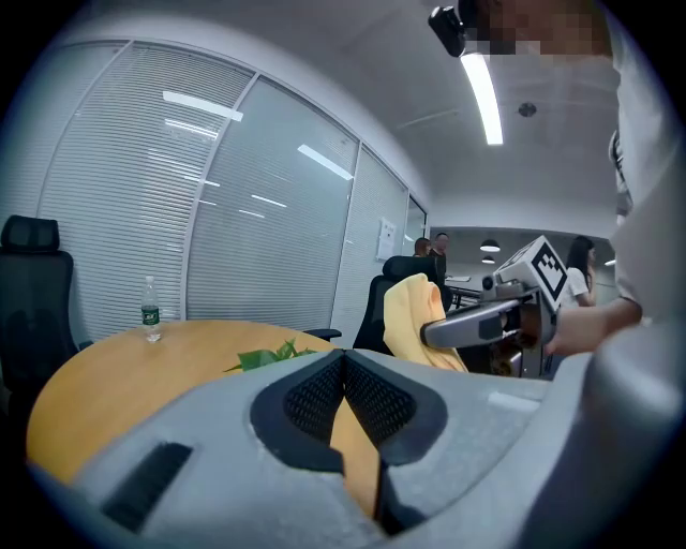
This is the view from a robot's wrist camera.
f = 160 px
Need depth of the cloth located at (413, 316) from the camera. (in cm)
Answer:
Roughly 15.5 centimetres.
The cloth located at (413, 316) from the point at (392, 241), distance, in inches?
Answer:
Roughly 77.1 inches.
